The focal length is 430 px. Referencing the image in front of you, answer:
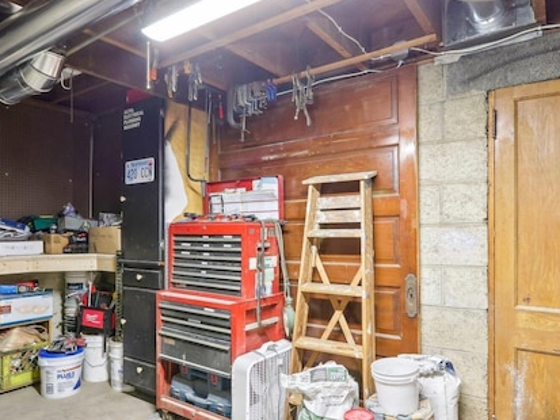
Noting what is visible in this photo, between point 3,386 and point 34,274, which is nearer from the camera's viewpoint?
point 3,386

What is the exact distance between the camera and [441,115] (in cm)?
250

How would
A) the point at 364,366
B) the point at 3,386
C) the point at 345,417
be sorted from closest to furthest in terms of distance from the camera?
the point at 345,417 → the point at 364,366 → the point at 3,386

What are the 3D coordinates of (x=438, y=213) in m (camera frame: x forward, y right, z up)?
(2.48, 0.91, -0.02)

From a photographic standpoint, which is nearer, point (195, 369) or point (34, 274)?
point (195, 369)

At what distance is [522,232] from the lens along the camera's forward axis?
226cm

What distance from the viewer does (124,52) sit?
2.95 meters

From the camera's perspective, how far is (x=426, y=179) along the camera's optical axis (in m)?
2.52

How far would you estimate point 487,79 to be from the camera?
2.38 metres

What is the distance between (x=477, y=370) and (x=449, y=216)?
33.8 inches

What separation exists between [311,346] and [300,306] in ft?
0.85

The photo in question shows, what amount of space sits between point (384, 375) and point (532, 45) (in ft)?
5.99

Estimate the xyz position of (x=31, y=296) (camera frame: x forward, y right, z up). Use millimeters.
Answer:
(3559, -2125, -738)

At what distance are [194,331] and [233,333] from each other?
1.15 feet

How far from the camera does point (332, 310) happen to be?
2.84m

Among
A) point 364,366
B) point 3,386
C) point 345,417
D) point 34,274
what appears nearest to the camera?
point 345,417

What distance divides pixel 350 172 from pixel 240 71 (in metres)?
1.23

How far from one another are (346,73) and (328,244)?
1120mm

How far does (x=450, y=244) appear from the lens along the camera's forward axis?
7.99 feet

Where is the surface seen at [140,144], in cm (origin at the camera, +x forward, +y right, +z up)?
(330, -108, 51)

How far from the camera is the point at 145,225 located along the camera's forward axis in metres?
3.23

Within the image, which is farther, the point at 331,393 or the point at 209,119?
the point at 209,119

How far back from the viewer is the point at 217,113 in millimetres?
3505
